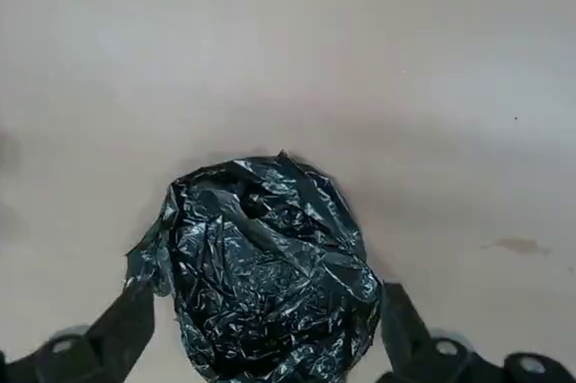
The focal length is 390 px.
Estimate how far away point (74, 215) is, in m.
0.572
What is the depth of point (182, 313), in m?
0.571
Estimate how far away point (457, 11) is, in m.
0.513
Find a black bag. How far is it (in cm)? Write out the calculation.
Pixel: (261, 334)
Opposite edges: (183, 341), (350, 217)
Apparent size = sqrt((350 - 183)^2 + (341 - 217)^2) = 208 px
Real size: about 31.0 cm
Distance = focal length * real size / apparent size = 390 * 31.0 / 208 = 58.1 cm
